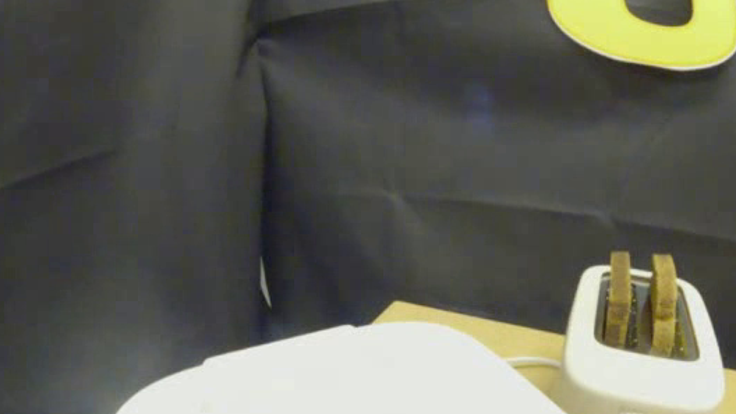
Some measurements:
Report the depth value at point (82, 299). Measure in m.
0.434 m from the camera.
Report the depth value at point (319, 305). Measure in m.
0.781 m from the camera.
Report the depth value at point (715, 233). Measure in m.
0.444 m from the camera.
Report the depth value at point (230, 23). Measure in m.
0.577 m from the camera.
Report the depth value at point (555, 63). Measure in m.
0.504 m from the camera.
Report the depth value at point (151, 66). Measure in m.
0.497 m from the camera.
